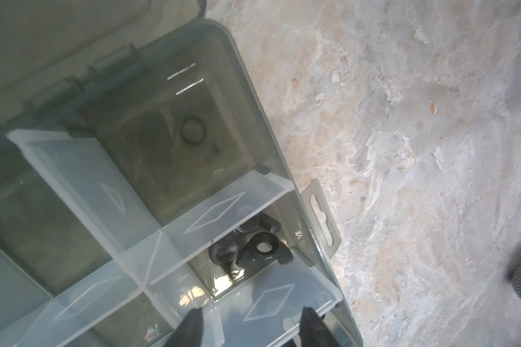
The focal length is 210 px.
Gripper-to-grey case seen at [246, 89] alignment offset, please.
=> Go 0.1 centimeters left and 8.4 centimeters up.
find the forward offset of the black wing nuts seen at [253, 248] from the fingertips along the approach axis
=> Something like 5.1 centimeters.
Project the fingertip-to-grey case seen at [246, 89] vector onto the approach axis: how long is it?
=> Something like 8.4 centimeters.
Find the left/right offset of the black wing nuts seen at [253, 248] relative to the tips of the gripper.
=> 0.3 centimeters right to line up with the black wing nuts seen at [253, 248].
